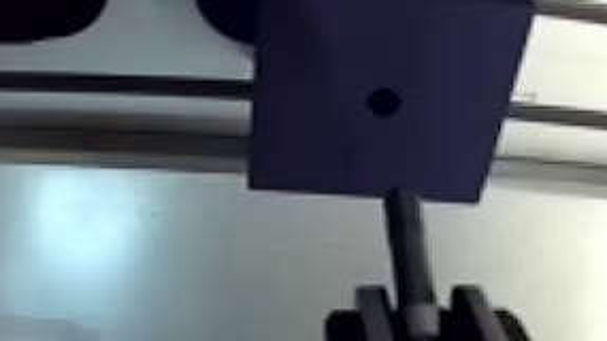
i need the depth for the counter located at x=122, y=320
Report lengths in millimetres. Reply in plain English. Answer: The camera sees the counter located at x=122, y=320 at a depth of 394 millimetres.
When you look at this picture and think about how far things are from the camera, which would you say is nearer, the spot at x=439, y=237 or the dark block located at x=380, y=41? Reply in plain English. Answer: Looking at the spot at x=439, y=237 and the dark block located at x=380, y=41, what sits nearer the lens is the dark block located at x=380, y=41.
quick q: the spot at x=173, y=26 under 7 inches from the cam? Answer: No
